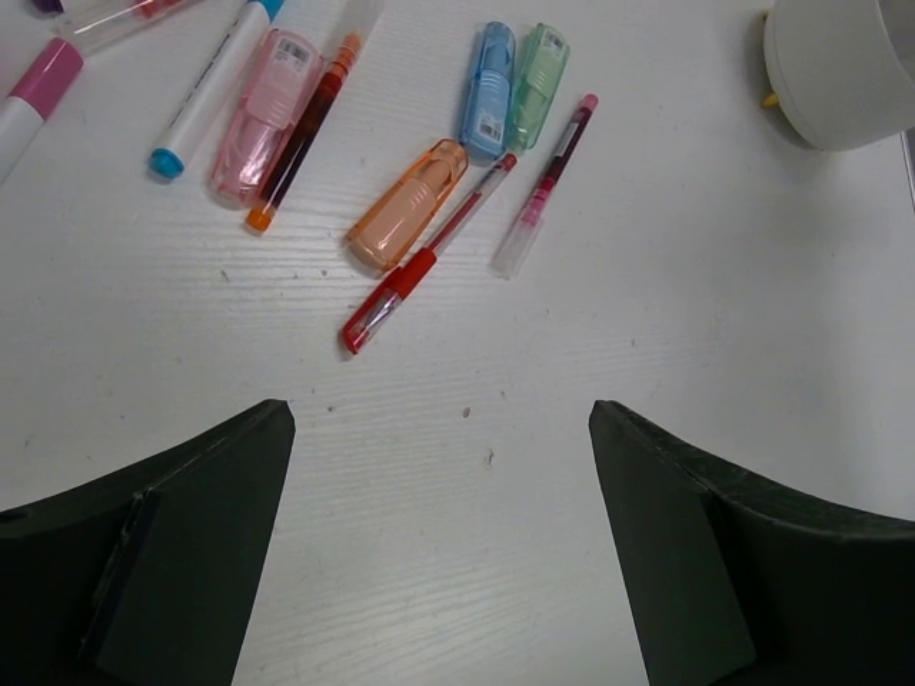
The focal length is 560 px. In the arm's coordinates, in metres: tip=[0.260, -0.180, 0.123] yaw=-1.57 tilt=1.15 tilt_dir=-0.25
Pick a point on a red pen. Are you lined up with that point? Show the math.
Red pen: at (402, 282)
Where the gripper would land if lowered straight down: (323, 432)
Offset right in the image: about 0.032 m
Offset up in the image: about 0.071 m
Image right, in the arm's axes = (cos(yaw), sin(yaw)) = (cos(-1.57), sin(-1.57)) = (0.001, -1.000)
Image up, in the arm's axes = (-sin(yaw), cos(yaw)) = (1.000, 0.001)
Move = offset right * image right + offset up * image up = 0.032 * (0.001, -1.000) + 0.071 * (1.000, 0.001) = (0.071, -0.032) m
New position = tip + move = (0.260, -0.180) + (0.071, -0.032) = (0.331, -0.212) m
Distance to move = sqrt(0.071^2 + (-0.032)^2) = 0.078 m
Lined up (within 0.02 m)? 0.078 >= 0.02, so no
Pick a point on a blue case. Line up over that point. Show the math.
Blue case: at (483, 129)
Where the gripper would land if lowered straight down: (323, 432)
Offset right in the image: about 0.073 m
Offset up in the image: about 0.161 m
Image right, in the arm's axes = (cos(yaw), sin(yaw)) = (cos(-1.57), sin(-1.57)) = (0.001, -1.000)
Image up, in the arm's axes = (-sin(yaw), cos(yaw)) = (1.000, 0.001)
Move = offset right * image right + offset up * image up = 0.073 * (0.001, -1.000) + 0.161 * (1.000, 0.001) = (0.161, -0.073) m
New position = tip + move = (0.260, -0.180) + (0.161, -0.073) = (0.421, -0.253) m
Distance to move = sqrt(0.161^2 + (-0.073)^2) = 0.177 m
Lined up before the move (within 0.02 m)? 0.177 >= 0.02, so no
